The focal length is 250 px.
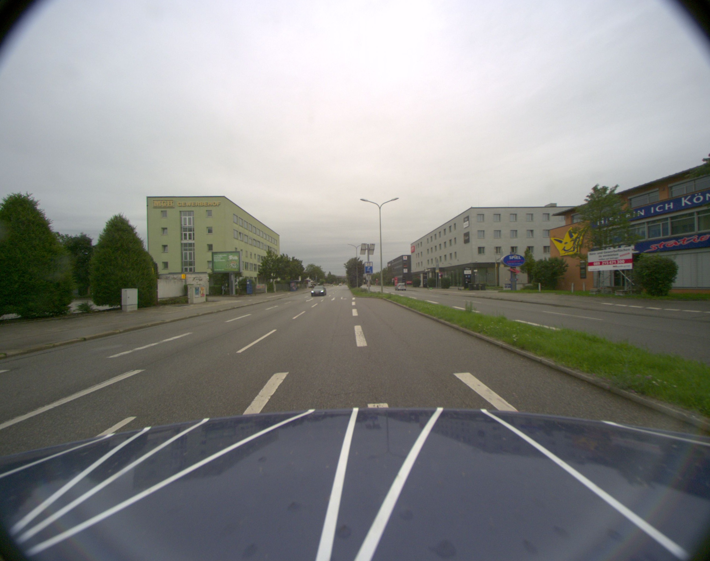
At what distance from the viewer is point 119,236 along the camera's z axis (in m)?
16.2

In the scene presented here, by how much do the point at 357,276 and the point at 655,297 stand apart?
5158 cm

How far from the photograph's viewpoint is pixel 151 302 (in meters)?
17.3

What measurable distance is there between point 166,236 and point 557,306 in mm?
59894

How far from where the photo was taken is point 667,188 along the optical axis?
22.3 meters

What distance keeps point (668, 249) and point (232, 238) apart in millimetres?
60003

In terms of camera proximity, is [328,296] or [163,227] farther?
[163,227]

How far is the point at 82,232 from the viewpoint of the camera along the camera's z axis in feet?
107

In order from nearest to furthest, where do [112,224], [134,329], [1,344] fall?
[1,344] → [134,329] → [112,224]

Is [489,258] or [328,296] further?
[489,258]

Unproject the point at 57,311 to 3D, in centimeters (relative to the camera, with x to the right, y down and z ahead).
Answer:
(-1442, 134, 1205)

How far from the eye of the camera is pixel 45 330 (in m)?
9.94

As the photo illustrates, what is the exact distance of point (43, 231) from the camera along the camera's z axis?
1192cm

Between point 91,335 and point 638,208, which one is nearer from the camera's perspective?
point 91,335

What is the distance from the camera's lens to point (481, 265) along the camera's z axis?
4734cm

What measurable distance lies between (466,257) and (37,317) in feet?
175

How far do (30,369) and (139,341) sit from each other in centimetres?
270

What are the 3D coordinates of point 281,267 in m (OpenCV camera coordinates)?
(-14.81, -3.15, 49.45)

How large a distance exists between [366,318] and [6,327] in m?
14.6

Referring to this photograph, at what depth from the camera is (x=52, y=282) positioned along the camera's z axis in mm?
11747

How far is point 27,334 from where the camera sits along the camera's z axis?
9.14 meters

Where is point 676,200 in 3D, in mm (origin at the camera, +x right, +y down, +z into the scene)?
(25584, -6587, 19892)

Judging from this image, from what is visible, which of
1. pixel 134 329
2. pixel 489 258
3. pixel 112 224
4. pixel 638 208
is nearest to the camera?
pixel 134 329
